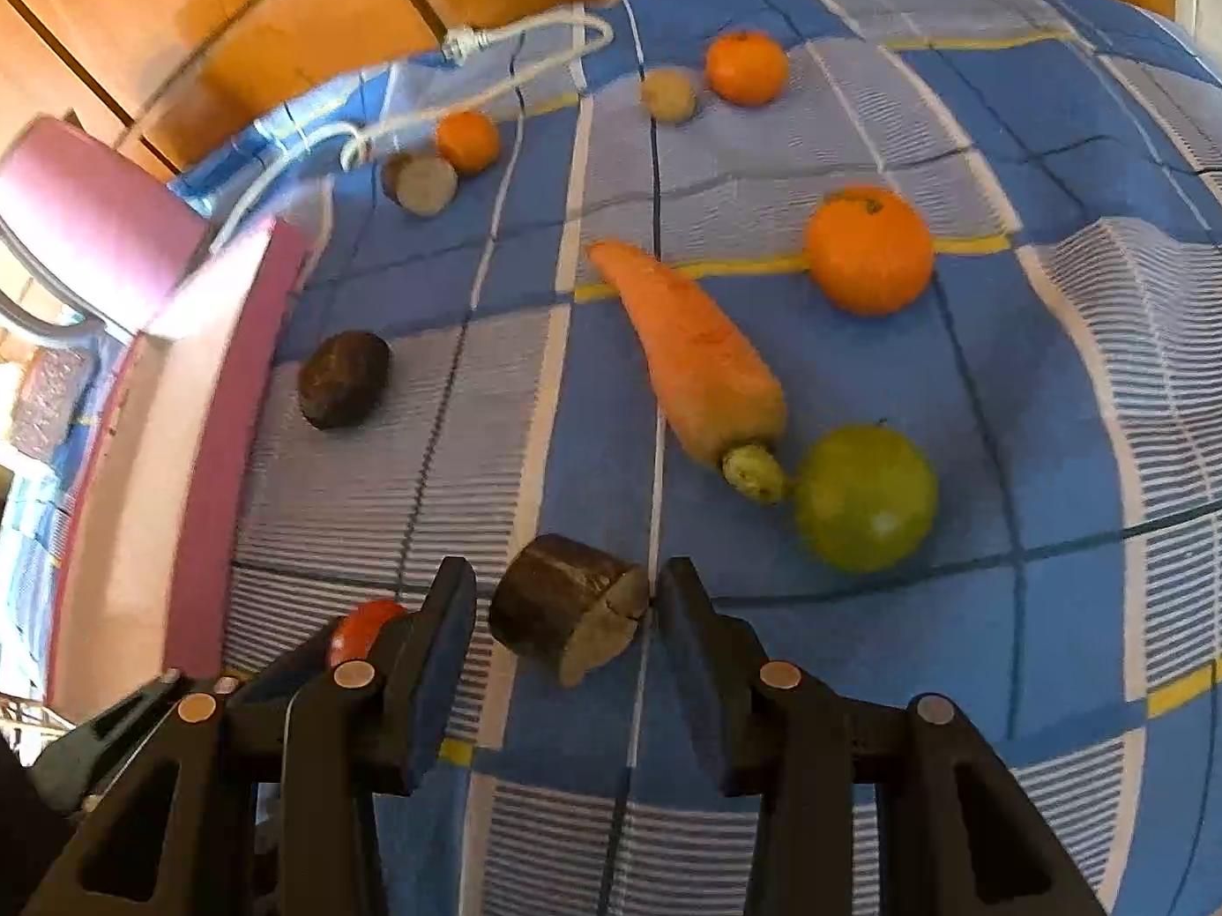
If someone meant to list the carrot and the dark round fruit near (344, 377) from left to right but mistakenly went right to left, which would they name first, the carrot or the dark round fruit near (344, 377)? Answer in JSON.
Answer:
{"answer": "the carrot"}
Slicing the image top to bottom at a point between the dark round fruit near (344, 377) and the carrot, would the carrot be in the right or left half? Answer in JSON.
Answer:
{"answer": "right"}
If this image were shown on a transparent display and viewed from its back, is the green fruit near (868, 493) to the left or right of the red tomato near (353, 636)? Answer in JSON.
Answer:
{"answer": "left"}
Is the red tomato near (353, 636)'s pixel x-coordinate greater than half the image width? Answer in JSON.
Answer:
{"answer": "no"}
Would nudging the camera leftward bring the green fruit near (868, 493) closer to the middle of the view? Answer in JSON.
Answer:
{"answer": "no"}
In a nearest-first ordering of the carrot and the dark round fruit near (344, 377) by distance from the camera, would placing the dark round fruit near (344, 377) first be correct or wrong? Answer in JSON.
Answer:
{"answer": "wrong"}
